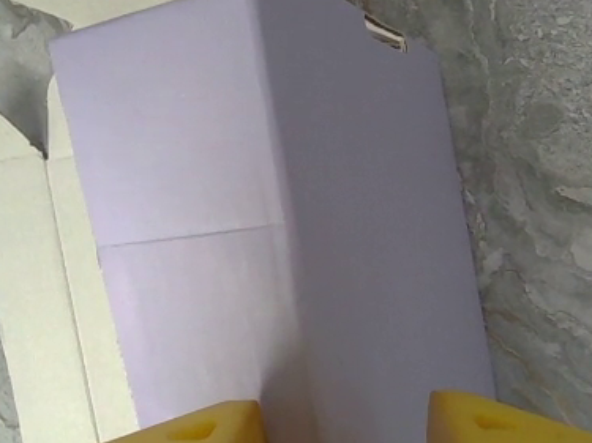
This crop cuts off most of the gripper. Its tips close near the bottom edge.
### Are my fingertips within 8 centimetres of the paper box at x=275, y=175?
Yes

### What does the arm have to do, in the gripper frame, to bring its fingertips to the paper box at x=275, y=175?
Left by 1.0 centimetres, up by 3.6 centimetres, forward by 1.1 centimetres

